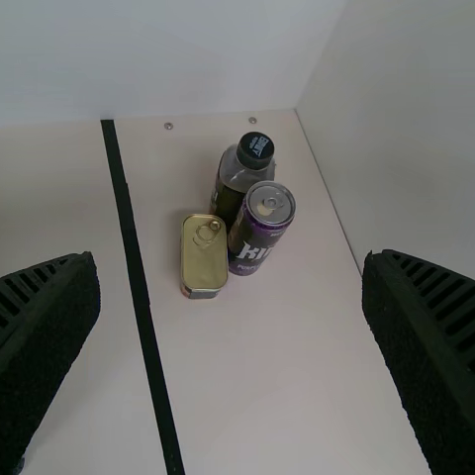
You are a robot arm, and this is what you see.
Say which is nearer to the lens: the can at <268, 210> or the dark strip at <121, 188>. can
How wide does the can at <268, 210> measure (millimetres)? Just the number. 51
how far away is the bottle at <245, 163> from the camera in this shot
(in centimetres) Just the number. 42.5
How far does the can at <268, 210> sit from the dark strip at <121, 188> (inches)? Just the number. 9.6
